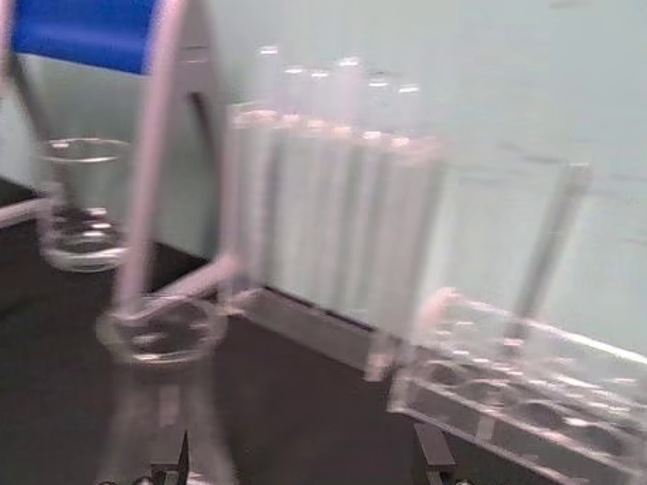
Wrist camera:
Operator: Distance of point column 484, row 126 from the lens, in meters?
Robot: 0.408 meters
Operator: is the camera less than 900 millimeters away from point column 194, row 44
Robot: Yes
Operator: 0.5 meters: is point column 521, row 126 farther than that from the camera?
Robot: No
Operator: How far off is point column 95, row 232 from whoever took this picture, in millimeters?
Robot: 527 millimeters
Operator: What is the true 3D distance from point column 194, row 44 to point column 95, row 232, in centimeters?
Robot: 21.7 centimeters
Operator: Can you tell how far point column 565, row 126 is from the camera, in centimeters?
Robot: 38.2 centimeters
